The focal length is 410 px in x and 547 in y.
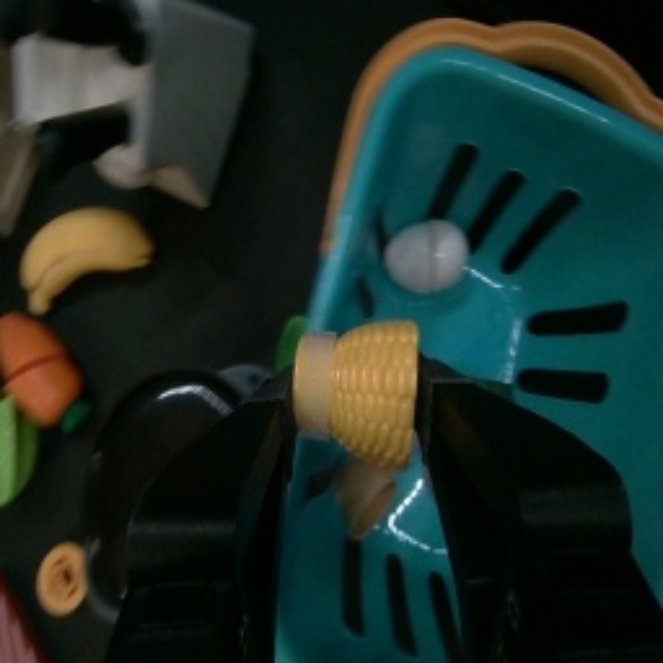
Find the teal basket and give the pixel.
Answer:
(516,337)

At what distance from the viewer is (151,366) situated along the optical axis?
296 mm

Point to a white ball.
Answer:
(428, 252)

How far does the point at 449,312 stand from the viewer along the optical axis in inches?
11.16
